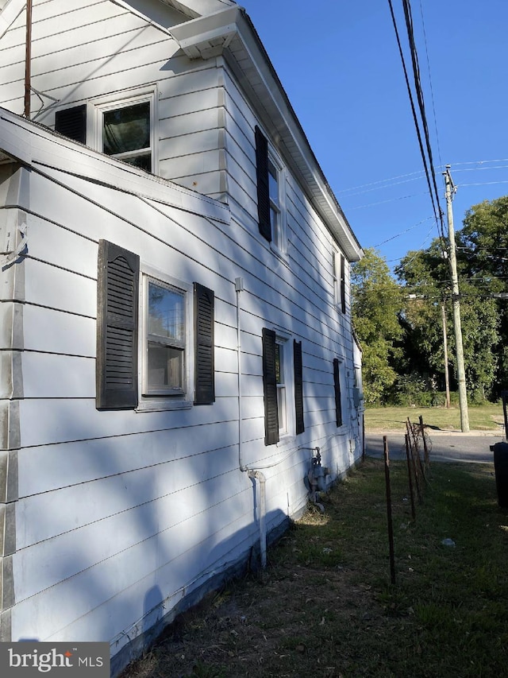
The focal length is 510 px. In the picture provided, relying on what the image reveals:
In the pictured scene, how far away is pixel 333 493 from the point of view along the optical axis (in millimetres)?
8906

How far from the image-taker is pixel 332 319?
11234mm

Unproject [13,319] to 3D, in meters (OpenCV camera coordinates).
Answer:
(-1.15, -0.09, 2.46)

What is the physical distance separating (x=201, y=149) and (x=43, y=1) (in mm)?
3150

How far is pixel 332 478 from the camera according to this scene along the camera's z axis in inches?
364

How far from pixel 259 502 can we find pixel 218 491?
39.5 inches

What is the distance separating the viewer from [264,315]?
6.28 m

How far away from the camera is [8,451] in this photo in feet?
7.71

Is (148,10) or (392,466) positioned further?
(392,466)

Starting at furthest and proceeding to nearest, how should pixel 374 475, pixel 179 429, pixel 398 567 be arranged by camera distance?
pixel 374 475 > pixel 398 567 > pixel 179 429

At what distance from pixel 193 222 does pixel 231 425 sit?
1.95 m

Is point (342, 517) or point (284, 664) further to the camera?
point (342, 517)

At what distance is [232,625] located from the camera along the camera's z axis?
3.86 metres

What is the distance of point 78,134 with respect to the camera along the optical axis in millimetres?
5855

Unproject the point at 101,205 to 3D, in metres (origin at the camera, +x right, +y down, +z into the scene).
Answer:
(-0.95, -0.83, 3.20)

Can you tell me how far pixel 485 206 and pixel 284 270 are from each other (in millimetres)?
33559

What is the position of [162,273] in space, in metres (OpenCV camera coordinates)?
(-0.69, -0.49, 3.86)

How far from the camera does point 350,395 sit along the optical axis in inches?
500

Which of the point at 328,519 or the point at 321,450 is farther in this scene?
the point at 321,450

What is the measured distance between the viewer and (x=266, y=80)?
5.95m

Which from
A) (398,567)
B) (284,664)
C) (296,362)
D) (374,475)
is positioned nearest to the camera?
(284,664)

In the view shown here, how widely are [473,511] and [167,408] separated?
18.7 feet

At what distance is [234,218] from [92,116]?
2.16 metres
